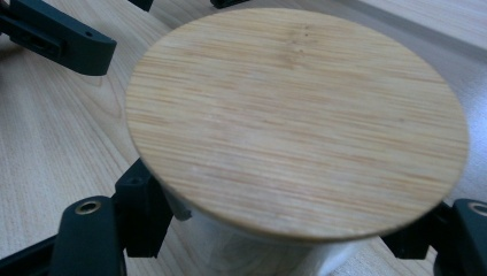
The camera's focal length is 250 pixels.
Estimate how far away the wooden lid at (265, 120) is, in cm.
3.9
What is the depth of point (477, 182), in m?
0.138
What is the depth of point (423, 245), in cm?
6.9
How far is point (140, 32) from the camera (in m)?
0.232
